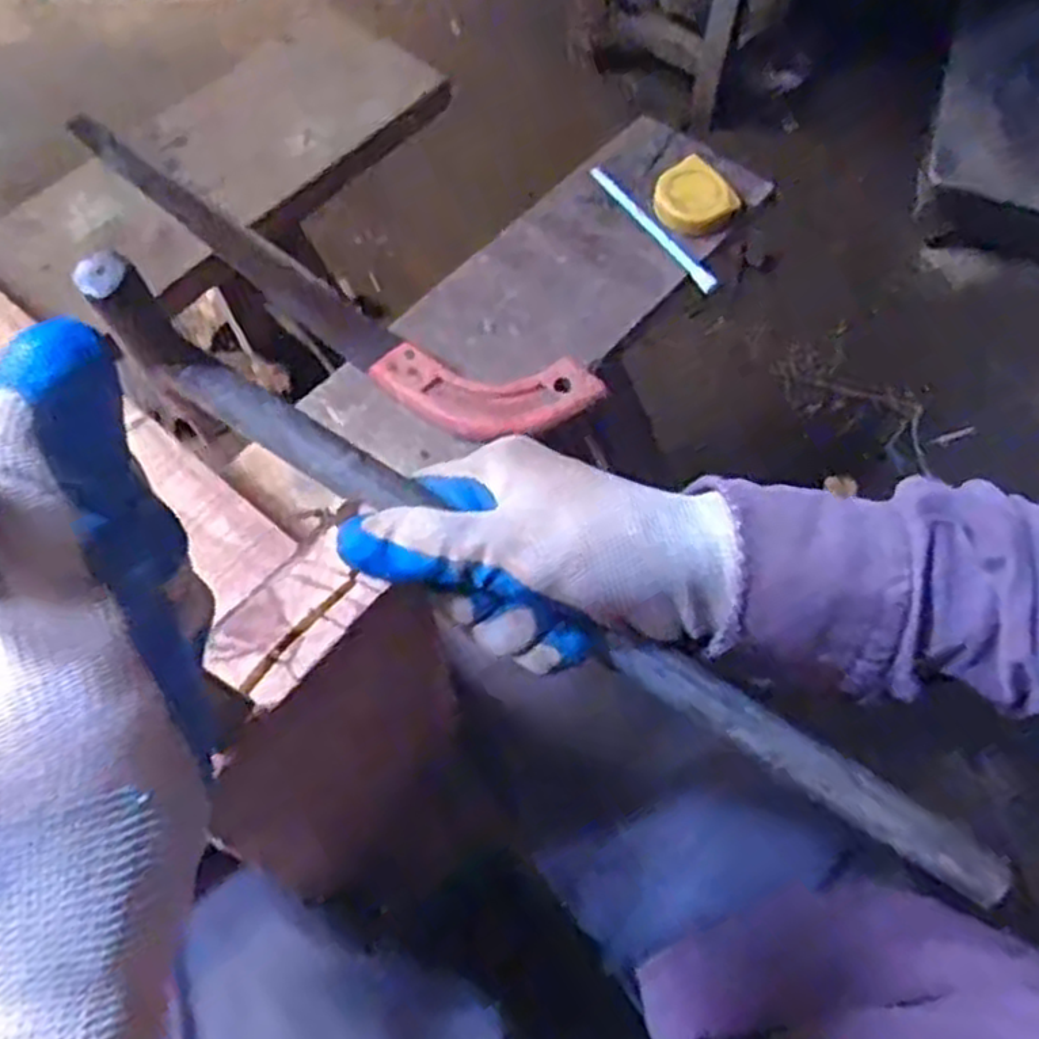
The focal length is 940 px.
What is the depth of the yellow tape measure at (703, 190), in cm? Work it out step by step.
Edge pixels: (663, 170), (722, 230)
Actual span: about 6.3 cm
Span in the image = sqrt((722 - 663)^2 + (230 - 170)^2) = 84 px
Distance = focal length * actual span / span in the image = 940 * 6.3 / 84 = 70.5 cm
